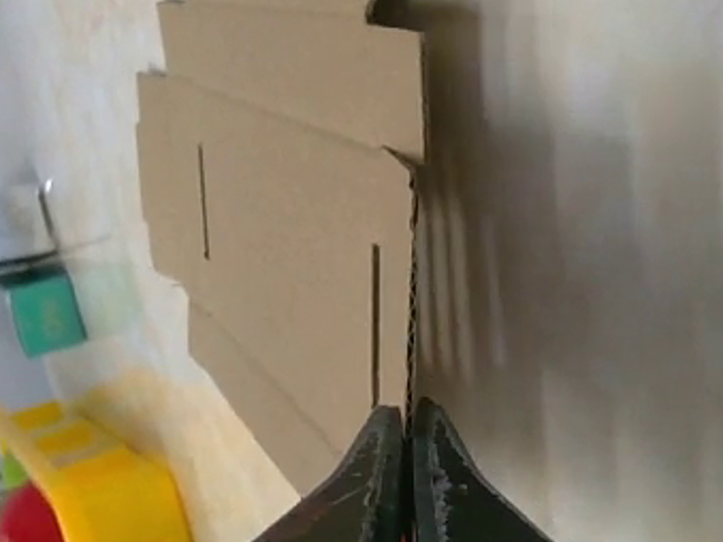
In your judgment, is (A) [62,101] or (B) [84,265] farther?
(B) [84,265]

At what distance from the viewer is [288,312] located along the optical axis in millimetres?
226

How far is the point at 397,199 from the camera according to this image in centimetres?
16.2

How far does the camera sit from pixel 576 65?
0.131m

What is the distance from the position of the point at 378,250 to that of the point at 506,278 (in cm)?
2.7

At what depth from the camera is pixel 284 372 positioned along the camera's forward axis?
0.238m

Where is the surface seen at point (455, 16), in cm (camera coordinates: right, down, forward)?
(1.7, -4.7, 15.4)

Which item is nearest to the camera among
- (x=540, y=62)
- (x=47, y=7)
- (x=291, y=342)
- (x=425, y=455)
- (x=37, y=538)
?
(x=425, y=455)

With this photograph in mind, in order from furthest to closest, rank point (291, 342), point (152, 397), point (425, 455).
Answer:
1. point (152, 397)
2. point (291, 342)
3. point (425, 455)

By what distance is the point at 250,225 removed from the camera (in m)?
0.239

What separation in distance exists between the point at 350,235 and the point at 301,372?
0.056m

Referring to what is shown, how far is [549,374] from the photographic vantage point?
0.157m

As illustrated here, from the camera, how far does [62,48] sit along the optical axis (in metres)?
0.423

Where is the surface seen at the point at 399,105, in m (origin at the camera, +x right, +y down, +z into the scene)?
(0.007, -0.030, 0.156)

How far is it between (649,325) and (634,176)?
2.4cm

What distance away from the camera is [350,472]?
10.8 centimetres

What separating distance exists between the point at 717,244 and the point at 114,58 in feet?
0.952

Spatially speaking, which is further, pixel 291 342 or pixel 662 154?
pixel 291 342

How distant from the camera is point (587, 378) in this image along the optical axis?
0.148 metres

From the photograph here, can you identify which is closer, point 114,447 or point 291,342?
point 291,342

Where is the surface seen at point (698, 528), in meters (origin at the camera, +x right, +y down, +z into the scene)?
(0.056, 0.043, 0.132)

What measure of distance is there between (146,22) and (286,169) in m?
0.128

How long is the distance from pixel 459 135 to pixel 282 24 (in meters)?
0.057
